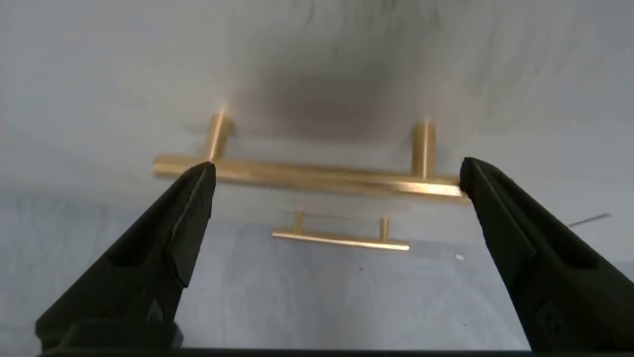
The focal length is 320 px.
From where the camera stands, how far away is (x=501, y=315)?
487 mm

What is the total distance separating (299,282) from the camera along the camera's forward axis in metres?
0.541

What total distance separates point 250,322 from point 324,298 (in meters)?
0.128

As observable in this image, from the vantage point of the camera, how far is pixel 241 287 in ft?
1.805

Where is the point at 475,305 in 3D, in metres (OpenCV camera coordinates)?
(0.245, 0.196, 0.495)

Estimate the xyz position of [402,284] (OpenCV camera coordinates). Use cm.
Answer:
(13.9, 17.0, 51.9)

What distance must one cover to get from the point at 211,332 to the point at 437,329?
1.179 ft

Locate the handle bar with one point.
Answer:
[307, 177]

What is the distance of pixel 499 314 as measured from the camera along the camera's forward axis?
48.7 cm

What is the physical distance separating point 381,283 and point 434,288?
0.082 meters

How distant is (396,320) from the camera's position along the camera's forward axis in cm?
50.3

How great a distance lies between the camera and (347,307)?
20.40 inches

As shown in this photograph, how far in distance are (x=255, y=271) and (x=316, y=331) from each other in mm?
141

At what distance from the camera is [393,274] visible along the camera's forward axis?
0.526m

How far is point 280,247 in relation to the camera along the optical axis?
0.565 meters
